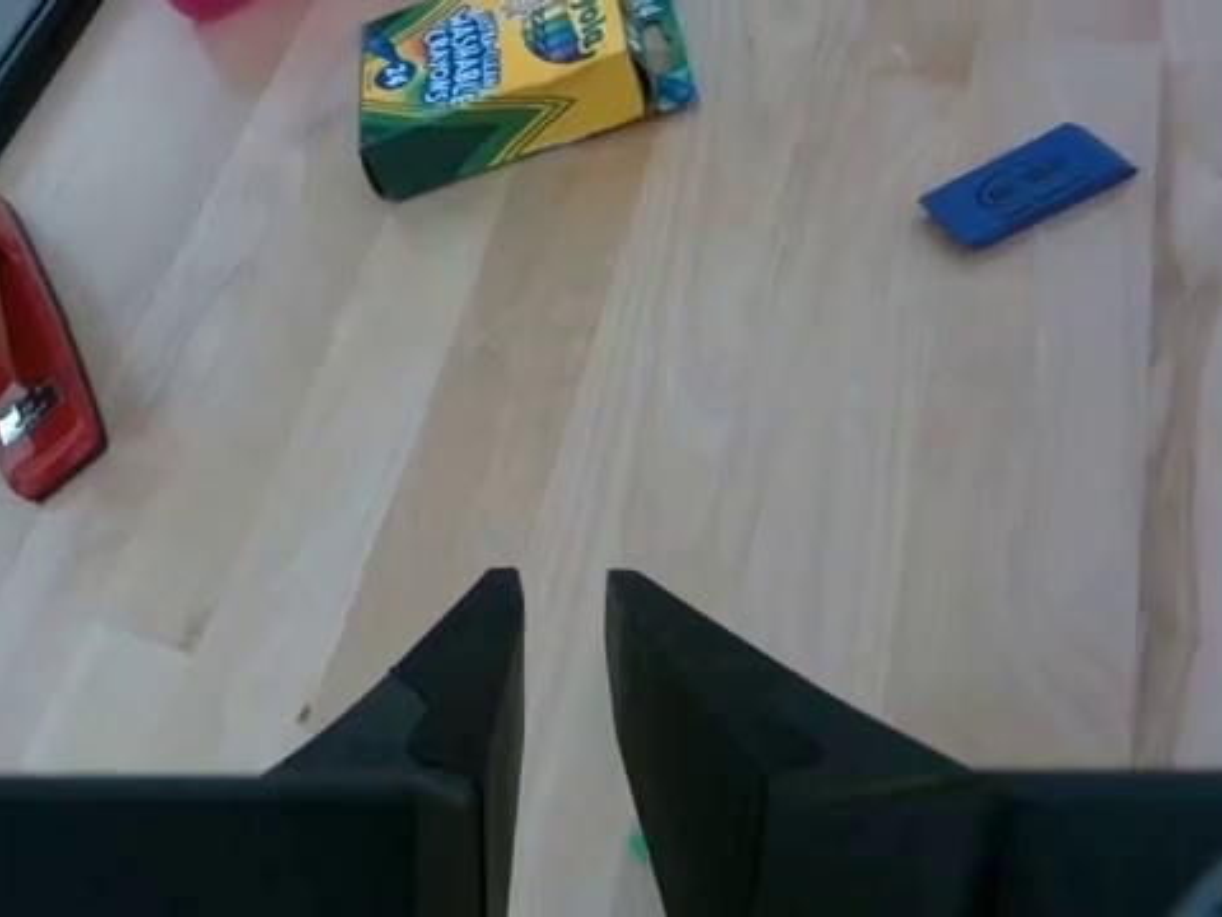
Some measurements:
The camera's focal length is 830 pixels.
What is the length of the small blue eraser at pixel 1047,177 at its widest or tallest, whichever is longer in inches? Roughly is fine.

2 in

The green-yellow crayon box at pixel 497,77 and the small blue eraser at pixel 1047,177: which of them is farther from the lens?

the green-yellow crayon box

